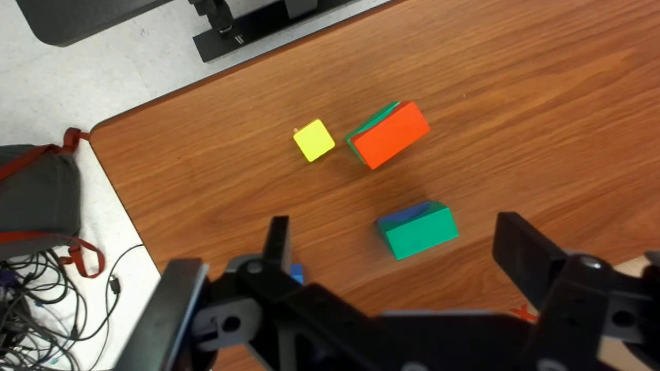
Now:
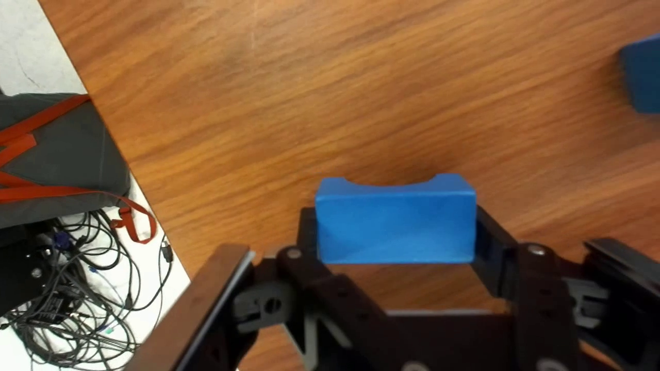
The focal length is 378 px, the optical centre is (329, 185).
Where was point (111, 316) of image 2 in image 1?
[56, 347]
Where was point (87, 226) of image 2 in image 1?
[35, 264]
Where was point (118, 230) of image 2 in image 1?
[67, 266]
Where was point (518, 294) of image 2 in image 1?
on the gripper
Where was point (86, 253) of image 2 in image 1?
[33, 289]
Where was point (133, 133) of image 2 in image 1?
[160, 248]
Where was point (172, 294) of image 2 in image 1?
[118, 323]
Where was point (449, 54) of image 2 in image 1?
[314, 216]
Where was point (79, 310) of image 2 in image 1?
[22, 343]
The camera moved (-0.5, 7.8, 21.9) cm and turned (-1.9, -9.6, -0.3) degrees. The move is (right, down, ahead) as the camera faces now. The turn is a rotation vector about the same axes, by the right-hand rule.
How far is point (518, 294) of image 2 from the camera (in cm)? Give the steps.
Match in image 1: it moves with the camera, so can't triangulate
Depth by eye ~ 9.3 cm
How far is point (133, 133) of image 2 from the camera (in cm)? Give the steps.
Match in image 1: (160, 248)
Lens distortion: small
With the camera's turn undone = (160, 248) rotated by (1.9, 9.6, 0.3) degrees = (232, 231)
Parallax in x = 232 - 133 = 99 px
Pixels from centre = 232 - 329 = -97 px
Depth = (focal length * move right - pixels from centre * move ahead) / parallax = (378 * (-0.5) - (-97) * 21.9) / 99 = (-189 - (-2124.3)) / 99 = 1935.3 / 99 = 19.5 cm
